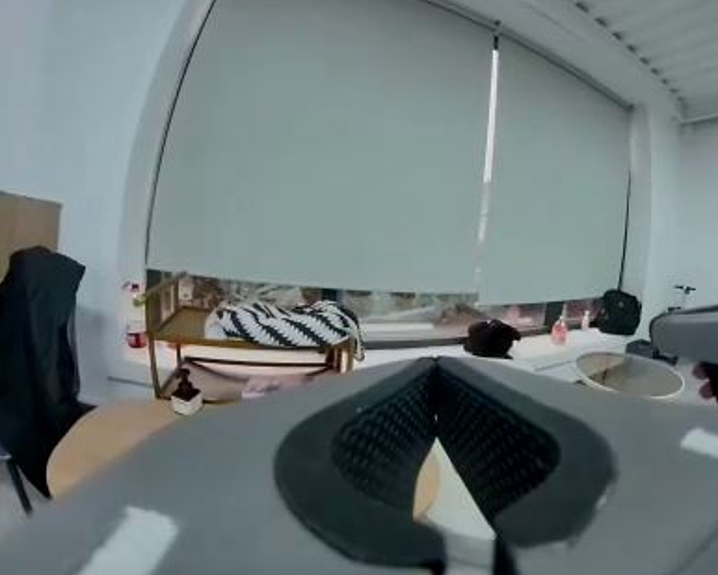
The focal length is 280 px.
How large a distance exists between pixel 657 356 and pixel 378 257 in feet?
10.211

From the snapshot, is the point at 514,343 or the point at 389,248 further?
the point at 514,343

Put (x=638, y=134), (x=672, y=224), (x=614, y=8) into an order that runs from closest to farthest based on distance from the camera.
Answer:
1. (x=614, y=8)
2. (x=638, y=134)
3. (x=672, y=224)

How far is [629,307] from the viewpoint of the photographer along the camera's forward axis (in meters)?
1.738

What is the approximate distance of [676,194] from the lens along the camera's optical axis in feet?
5.425

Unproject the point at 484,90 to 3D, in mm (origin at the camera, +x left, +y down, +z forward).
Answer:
(-724, -1197, 1308)

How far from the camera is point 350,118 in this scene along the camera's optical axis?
124.7 cm

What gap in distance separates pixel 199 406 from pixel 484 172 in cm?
171.1

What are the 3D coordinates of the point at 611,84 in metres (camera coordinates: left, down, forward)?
(-2.153, -1.719, 1.372)

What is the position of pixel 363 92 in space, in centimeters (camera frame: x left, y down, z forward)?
(2.2, -98.0, 122.0)

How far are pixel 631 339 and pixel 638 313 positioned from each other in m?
0.278

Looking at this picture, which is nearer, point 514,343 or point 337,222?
point 337,222

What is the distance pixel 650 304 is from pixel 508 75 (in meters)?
2.506

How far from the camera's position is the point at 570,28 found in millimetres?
1020

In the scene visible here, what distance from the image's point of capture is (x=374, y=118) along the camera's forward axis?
1264 millimetres

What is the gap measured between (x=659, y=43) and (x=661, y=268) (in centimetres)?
218.3

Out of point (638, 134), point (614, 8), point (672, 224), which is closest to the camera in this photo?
point (614, 8)

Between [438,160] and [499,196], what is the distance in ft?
1.518

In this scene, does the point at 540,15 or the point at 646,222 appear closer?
the point at 540,15

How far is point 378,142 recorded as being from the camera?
51.01 inches

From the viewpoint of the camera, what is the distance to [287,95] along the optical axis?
3.854 ft

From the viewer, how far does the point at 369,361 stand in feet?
4.952

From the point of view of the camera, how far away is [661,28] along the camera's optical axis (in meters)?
0.717
